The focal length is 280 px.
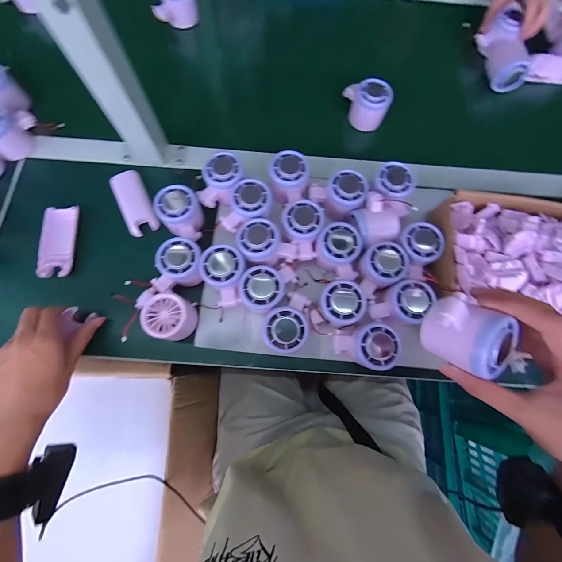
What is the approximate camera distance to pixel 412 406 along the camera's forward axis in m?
0.535

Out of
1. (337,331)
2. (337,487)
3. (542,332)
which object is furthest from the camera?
(337,331)

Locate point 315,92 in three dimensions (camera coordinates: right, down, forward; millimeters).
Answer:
(96, -524, 788)

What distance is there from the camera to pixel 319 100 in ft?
2.618

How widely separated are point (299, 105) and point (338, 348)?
0.744 metres

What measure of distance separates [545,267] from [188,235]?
1.473 feet

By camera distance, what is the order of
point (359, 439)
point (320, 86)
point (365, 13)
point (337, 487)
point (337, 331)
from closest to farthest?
point (337, 487) → point (337, 331) → point (359, 439) → point (365, 13) → point (320, 86)

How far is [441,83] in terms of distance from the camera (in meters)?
0.627

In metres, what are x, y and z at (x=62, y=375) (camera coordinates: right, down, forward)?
(-0.251, 0.108, 0.325)

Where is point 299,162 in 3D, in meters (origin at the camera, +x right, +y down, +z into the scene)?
(0.026, -0.164, 0.391)

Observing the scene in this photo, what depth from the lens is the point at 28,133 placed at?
44.5 centimetres

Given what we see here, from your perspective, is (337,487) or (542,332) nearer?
(542,332)

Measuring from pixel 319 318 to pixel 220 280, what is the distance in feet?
0.439

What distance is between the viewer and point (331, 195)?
382 mm

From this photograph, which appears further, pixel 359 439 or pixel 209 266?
pixel 359 439

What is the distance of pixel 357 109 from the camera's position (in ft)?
1.510

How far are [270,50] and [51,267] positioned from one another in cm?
72.5

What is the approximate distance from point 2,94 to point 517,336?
72.3 cm

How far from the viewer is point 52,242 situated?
398 mm

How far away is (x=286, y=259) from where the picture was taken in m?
0.373

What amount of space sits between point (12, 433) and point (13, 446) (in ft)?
0.042

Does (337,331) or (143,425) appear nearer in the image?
(337,331)

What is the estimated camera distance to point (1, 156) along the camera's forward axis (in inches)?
17.07
